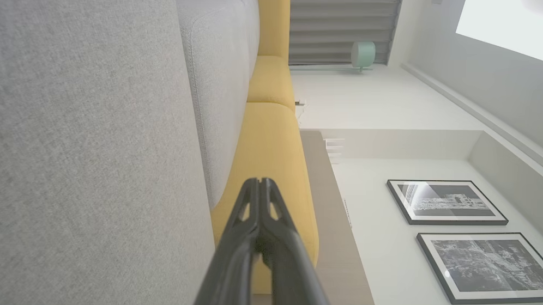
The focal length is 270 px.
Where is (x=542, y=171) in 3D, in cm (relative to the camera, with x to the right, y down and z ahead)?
(167.3, 11.9, 165.1)

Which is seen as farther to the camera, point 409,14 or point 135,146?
point 409,14

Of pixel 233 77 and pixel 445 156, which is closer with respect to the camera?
pixel 233 77

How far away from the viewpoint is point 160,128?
28.3 centimetres

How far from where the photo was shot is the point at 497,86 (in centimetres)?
231.0

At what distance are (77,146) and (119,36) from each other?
0.339ft

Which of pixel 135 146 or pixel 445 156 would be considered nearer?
pixel 135 146

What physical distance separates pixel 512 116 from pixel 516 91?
201 mm

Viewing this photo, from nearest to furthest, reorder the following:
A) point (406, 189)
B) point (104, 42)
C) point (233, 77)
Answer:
1. point (104, 42)
2. point (233, 77)
3. point (406, 189)

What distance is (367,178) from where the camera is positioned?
2044 millimetres

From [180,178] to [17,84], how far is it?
9.05 inches

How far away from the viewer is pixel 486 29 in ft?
7.94

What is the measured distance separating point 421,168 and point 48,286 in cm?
241.8

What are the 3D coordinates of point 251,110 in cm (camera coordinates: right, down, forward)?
(-12.2, -25.1, 161.8)

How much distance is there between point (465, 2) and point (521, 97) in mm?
1205

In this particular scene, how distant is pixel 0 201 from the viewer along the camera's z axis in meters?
0.12

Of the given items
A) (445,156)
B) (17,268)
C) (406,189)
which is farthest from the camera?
(445,156)

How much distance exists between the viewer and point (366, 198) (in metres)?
1.85

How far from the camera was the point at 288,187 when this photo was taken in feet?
3.33

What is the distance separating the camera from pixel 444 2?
3.07 metres

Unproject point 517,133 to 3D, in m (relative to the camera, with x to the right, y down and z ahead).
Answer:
(1.841, -0.145, 2.023)

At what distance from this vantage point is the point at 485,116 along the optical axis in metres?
2.29

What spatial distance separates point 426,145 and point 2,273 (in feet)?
8.24
